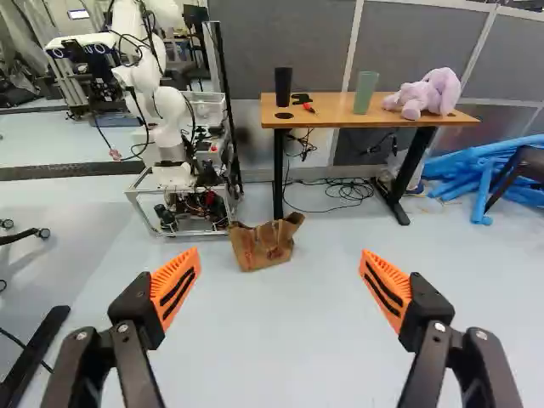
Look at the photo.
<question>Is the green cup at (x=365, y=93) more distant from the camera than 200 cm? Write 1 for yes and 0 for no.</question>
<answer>0</answer>
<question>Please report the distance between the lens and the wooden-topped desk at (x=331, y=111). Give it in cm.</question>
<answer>That's 103.4 cm.</answer>
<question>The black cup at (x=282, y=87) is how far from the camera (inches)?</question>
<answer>39.8 in from the camera.</answer>
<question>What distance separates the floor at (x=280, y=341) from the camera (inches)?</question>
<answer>The camera is 34.7 in from the floor at (x=280, y=341).</answer>
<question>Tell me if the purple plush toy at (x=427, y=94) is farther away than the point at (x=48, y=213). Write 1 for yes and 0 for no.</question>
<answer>0</answer>
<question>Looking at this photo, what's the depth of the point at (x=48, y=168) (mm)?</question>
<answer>About 2025 mm from the camera.</answer>
